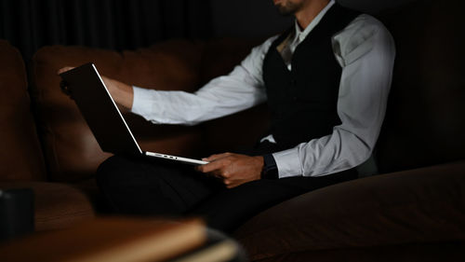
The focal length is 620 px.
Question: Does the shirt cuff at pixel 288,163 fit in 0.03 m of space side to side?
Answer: nope

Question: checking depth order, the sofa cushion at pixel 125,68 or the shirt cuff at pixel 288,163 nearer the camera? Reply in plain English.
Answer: Of the two, the sofa cushion at pixel 125,68 and the shirt cuff at pixel 288,163, the one nearest the camera is the shirt cuff.

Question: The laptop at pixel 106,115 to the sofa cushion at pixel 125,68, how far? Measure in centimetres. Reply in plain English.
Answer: The distance separating the laptop at pixel 106,115 and the sofa cushion at pixel 125,68 is roughly 54.0 cm.

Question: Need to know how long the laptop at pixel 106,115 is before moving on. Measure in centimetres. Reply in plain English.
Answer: End to end, the laptop at pixel 106,115 spans about 39.8 cm.

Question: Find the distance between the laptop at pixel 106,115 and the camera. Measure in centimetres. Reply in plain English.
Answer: From the viewpoint of this photo, the laptop at pixel 106,115 is 144.4 cm away.

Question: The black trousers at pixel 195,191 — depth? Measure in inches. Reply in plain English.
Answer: The black trousers at pixel 195,191 has a depth from the camera of 58.6 in.

